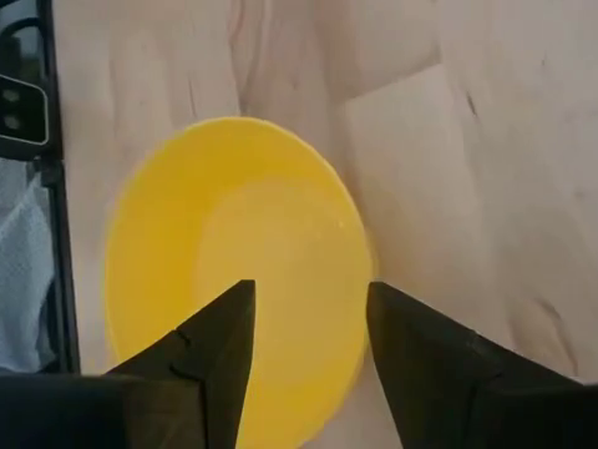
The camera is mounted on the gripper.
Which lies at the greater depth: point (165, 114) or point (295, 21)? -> point (165, 114)
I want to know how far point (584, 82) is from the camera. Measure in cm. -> 13
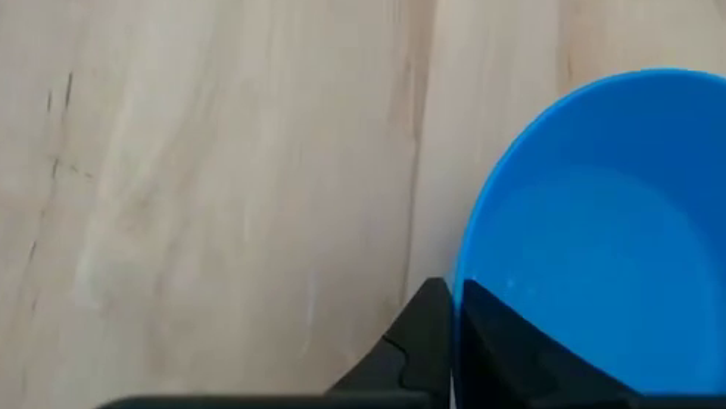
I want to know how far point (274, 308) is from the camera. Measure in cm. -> 14
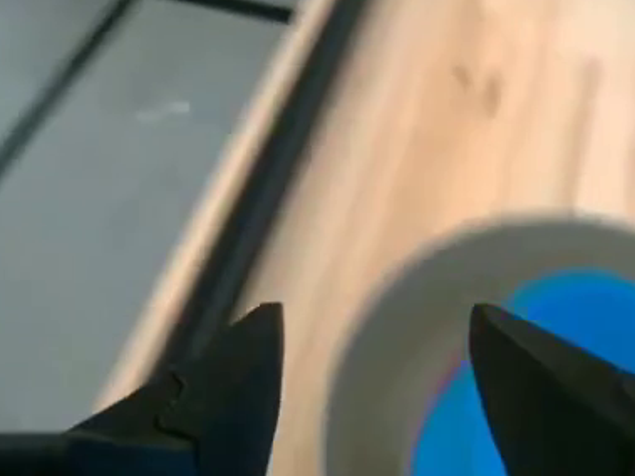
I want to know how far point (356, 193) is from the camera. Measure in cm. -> 26
